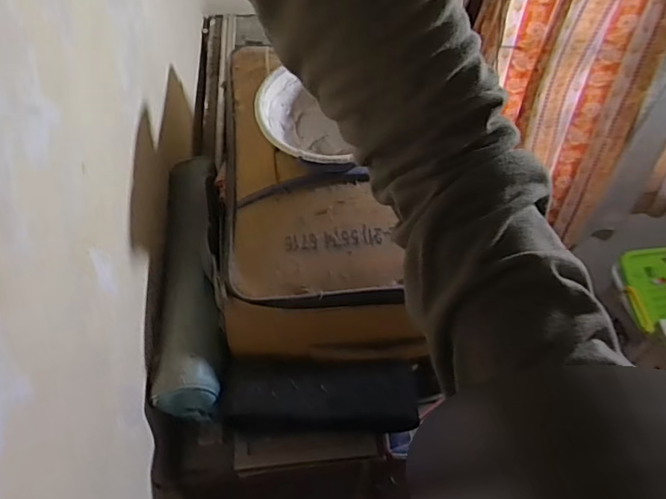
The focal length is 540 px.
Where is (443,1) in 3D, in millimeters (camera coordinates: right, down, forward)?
(44, -100, 218)

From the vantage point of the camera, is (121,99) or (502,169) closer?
(502,169)

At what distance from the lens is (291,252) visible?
71.8 cm

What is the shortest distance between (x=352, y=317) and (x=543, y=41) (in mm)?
1296

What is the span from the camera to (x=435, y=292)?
0.248 meters

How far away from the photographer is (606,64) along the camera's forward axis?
5.631ft

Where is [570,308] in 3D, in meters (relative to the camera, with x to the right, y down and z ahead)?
(0.101, 0.025, 0.230)

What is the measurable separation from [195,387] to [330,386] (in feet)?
0.580

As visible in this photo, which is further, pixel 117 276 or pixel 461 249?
pixel 117 276

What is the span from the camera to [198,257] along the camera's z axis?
0.798 m

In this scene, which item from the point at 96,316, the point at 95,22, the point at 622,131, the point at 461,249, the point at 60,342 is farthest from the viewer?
the point at 622,131

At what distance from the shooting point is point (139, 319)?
2.320ft

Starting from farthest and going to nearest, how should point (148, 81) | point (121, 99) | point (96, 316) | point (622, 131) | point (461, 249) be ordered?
point (622, 131), point (148, 81), point (121, 99), point (96, 316), point (461, 249)

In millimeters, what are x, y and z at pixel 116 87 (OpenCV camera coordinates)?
(-267, -200, 669)

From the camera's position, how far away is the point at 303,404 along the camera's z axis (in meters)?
0.733

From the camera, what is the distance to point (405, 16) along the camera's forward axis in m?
0.212

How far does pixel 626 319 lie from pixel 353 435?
1846 millimetres

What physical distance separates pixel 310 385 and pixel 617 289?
5.741 ft

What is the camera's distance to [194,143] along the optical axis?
120.4 centimetres

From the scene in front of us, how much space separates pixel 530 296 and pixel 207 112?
1.118 meters

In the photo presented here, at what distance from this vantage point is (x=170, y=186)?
36.80 inches

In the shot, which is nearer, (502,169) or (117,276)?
(502,169)

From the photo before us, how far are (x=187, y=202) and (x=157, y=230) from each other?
0.070 meters
